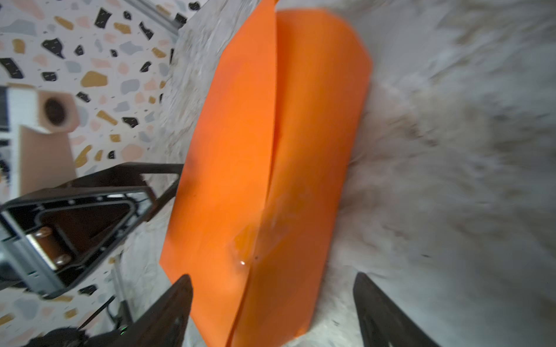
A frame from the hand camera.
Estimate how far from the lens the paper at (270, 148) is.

10.9 cm

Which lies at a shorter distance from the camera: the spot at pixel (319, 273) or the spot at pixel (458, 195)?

the spot at pixel (458, 195)

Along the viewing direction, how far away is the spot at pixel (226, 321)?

10.7 cm

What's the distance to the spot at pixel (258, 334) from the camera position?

11.2 cm

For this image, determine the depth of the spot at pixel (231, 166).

13.2 cm

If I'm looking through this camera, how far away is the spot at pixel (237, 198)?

12.1 cm

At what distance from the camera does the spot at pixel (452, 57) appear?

12.9 cm

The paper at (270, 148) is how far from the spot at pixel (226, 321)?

9.1 cm

